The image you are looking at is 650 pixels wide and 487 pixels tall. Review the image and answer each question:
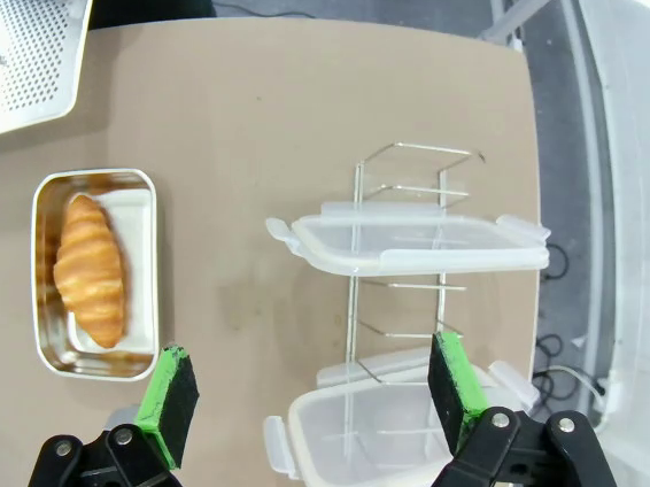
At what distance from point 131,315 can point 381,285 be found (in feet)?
0.816

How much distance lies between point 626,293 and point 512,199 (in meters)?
1.341

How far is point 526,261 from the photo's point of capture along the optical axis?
0.872 ft

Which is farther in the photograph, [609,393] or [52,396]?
[609,393]

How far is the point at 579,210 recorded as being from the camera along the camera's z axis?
1.447 m

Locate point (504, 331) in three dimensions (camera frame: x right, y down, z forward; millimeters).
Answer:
(192, 93, 410)

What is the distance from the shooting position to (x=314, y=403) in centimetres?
38.7

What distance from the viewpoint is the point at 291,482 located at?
0.378 m

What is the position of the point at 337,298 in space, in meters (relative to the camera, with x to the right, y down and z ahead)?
(0.012, 0.052, 0.397)

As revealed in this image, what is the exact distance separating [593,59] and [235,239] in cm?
191.2

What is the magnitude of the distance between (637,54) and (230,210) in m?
1.709

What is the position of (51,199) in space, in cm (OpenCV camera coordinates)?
(-27.2, -4.6, 35.2)

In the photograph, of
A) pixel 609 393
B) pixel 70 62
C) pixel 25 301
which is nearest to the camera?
pixel 70 62

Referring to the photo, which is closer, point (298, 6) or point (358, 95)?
point (358, 95)

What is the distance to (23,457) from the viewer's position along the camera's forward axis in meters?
0.357

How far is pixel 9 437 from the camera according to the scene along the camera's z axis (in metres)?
0.358

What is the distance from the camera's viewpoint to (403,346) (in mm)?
400

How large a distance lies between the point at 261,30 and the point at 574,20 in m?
1.858

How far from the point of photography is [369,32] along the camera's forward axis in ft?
1.369

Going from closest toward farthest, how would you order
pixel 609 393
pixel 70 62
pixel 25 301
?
pixel 70 62
pixel 25 301
pixel 609 393

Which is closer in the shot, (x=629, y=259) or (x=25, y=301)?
(x=25, y=301)

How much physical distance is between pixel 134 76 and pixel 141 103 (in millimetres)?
37

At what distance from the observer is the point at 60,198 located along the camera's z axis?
36.2 centimetres
